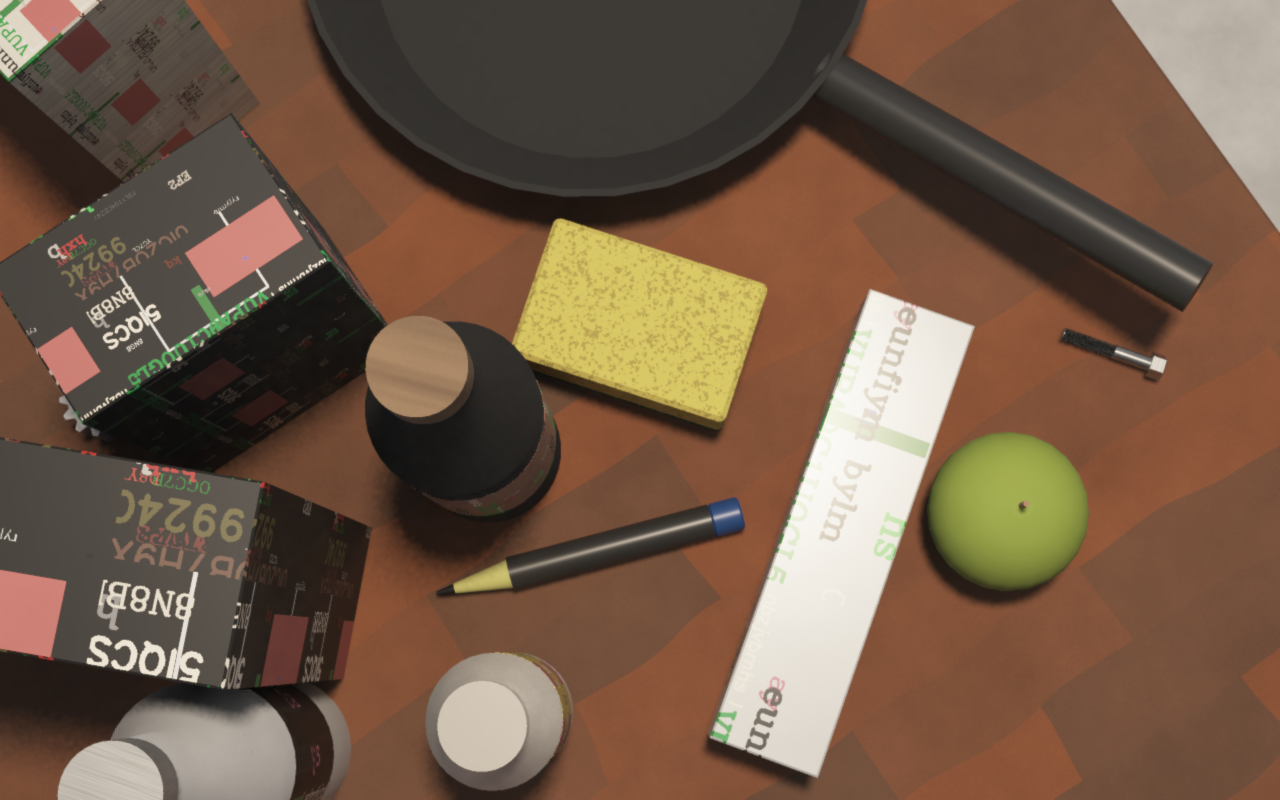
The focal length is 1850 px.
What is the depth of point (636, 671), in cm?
75.6
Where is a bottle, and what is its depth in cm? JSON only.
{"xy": [460, 418], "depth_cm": 56.9}
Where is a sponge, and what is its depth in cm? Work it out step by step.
Position in the image: (639, 324)
Opposite edges: (531, 289), (744, 359)
Apparent size = sqrt((744 - 531)^2 + (359 - 289)^2) = 224 px
True size ≈ 8.9 cm
Depth = focal length * true size / apparent size = 1850 * 8.9 / 224 = 73.5 cm
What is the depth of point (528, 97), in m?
0.785
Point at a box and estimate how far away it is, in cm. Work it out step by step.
Position in the image: (840, 533)
Opposite edges: (762, 756), (920, 307)
Apparent size = sqrt((920 - 762)^2 + (756 - 307)^2) = 476 px
True size ≈ 18.7 cm
Depth = focal length * true size / apparent size = 1850 * 18.7 / 476 = 72.7 cm
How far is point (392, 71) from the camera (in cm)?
77.2
